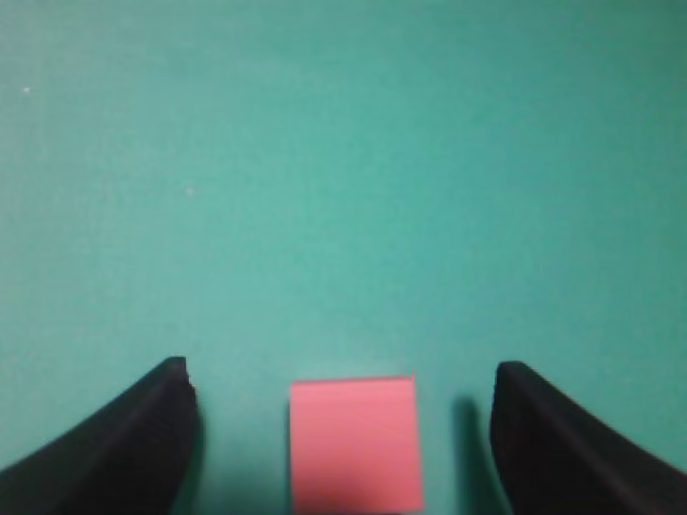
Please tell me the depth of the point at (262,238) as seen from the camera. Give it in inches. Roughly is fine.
Estimated at 7 inches.

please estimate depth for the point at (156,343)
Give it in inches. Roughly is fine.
Maybe 6 inches.

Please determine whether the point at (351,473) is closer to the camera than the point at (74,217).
yep

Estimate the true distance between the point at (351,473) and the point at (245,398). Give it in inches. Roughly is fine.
Just about 2 inches.

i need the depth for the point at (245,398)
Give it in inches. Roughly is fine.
Roughly 6 inches from the viewpoint.

